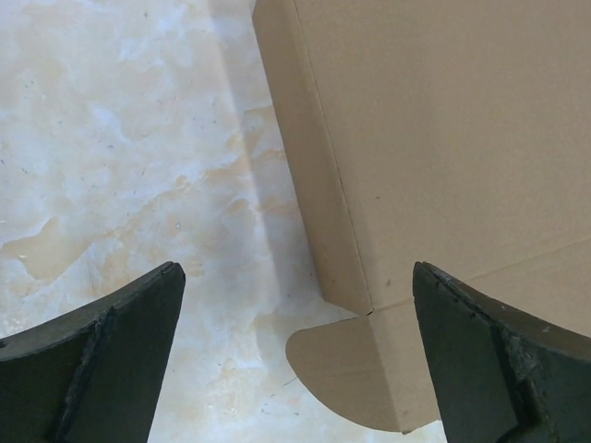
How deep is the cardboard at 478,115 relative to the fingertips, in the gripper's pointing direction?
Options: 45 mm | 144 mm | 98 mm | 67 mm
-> 98 mm
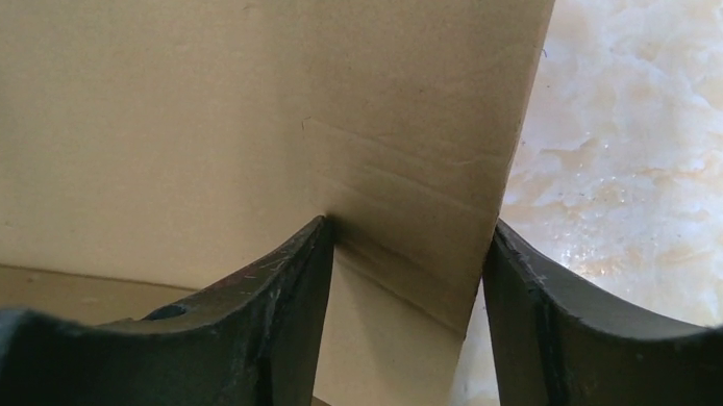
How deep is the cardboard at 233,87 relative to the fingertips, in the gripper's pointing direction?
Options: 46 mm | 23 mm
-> 46 mm
